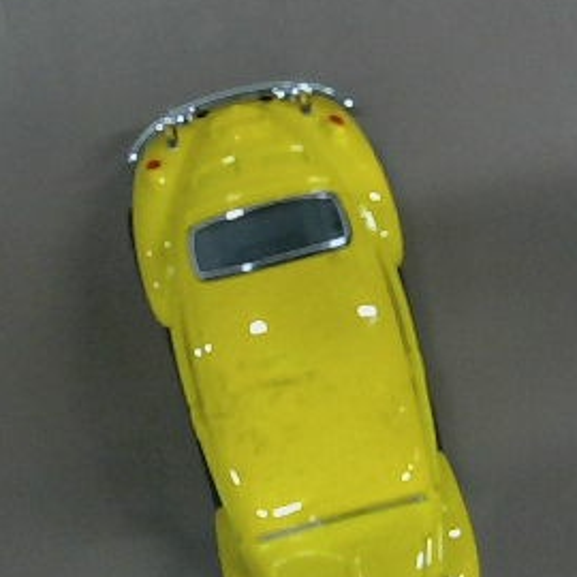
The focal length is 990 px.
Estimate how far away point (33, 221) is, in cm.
18.0
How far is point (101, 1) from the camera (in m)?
0.173
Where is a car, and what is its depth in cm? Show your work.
Position in the image: (266, 234)
Edge pixels: (186, 398), (418, 340)
Size in pixels = √((418 - 186)² + (398 - 340)²) = 239 px
Real size ≈ 4.0 cm
Depth = focal length · real size / size in pixels = 990 · 4.0 / 239 = 16.6 cm
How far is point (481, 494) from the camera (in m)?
0.193
